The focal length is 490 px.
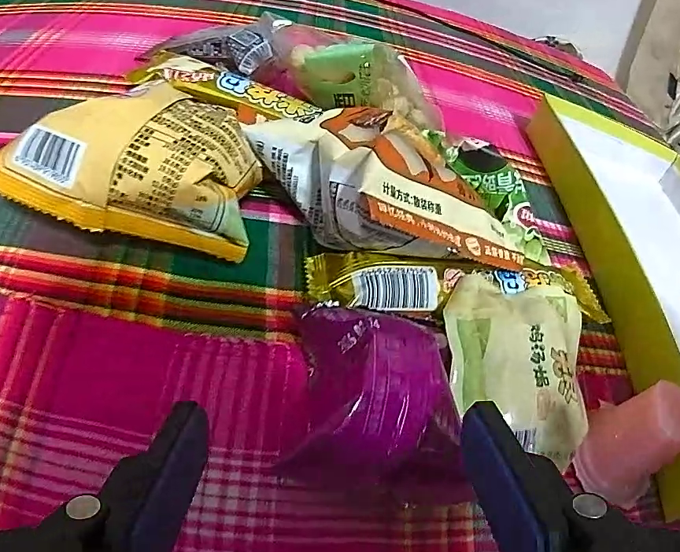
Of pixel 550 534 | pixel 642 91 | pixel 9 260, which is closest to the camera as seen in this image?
pixel 550 534

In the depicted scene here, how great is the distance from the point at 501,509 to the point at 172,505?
0.065 metres

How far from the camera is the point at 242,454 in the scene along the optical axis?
0.135 meters

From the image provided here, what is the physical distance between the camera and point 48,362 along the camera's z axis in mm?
135

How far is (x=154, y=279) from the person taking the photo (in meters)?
0.167

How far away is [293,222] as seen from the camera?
203 mm

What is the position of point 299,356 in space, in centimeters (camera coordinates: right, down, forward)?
(-1.4, 2.7, 16.1)

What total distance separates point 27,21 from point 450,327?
387mm

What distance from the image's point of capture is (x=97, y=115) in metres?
0.138

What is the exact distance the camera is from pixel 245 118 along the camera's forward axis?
223 millimetres

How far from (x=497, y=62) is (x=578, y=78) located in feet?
0.425

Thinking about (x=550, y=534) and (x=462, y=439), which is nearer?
(x=550, y=534)

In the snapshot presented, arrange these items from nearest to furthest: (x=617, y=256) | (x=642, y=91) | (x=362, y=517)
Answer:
(x=362, y=517) < (x=617, y=256) < (x=642, y=91)

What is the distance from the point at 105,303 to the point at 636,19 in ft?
2.943

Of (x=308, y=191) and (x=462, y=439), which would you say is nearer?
(x=462, y=439)

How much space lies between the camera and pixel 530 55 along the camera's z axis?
48.8cm

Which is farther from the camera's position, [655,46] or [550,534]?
[655,46]

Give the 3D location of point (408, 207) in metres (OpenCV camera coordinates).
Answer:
(0.021, -0.021, 0.144)

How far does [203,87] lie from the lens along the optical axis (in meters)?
0.225

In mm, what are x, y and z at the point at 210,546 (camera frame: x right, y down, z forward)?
(-35, 74, 115)

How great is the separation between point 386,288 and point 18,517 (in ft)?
0.458

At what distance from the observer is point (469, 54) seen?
0.417m
